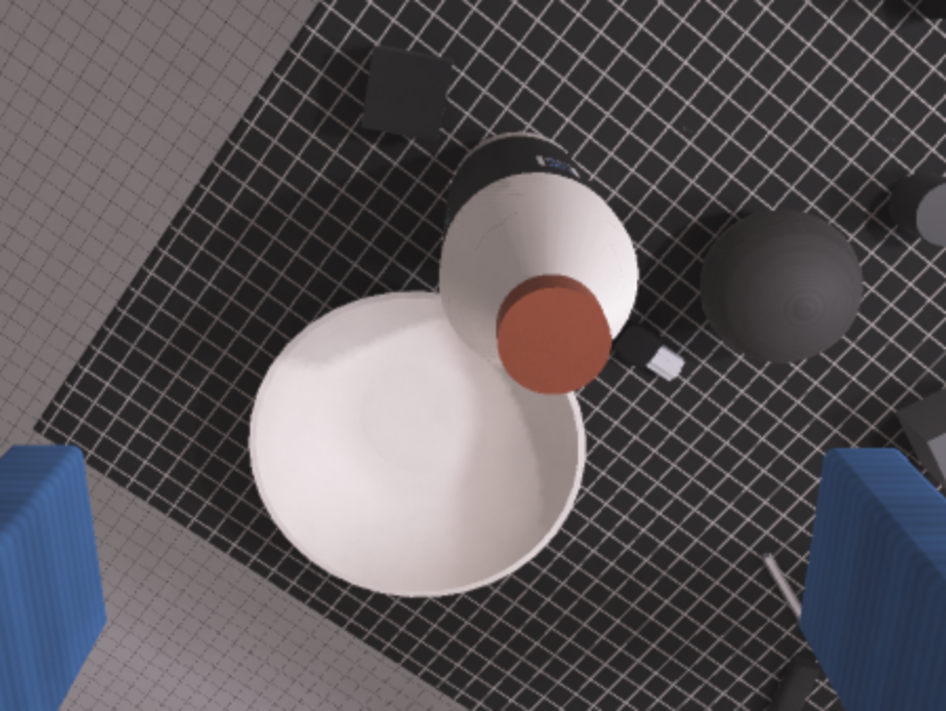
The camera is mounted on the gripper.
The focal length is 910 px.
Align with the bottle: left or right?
right
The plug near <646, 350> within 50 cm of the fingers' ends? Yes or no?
Yes.
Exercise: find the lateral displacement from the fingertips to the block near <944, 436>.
Just about 22.6 cm right.
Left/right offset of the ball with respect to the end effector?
It's 13.3 cm right.
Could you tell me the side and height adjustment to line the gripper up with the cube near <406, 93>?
Roughly 1.9 cm left and 2.7 cm up.
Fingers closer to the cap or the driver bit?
Should be the cap.
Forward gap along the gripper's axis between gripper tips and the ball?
25.3 cm.
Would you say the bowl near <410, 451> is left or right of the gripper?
I'd say left.
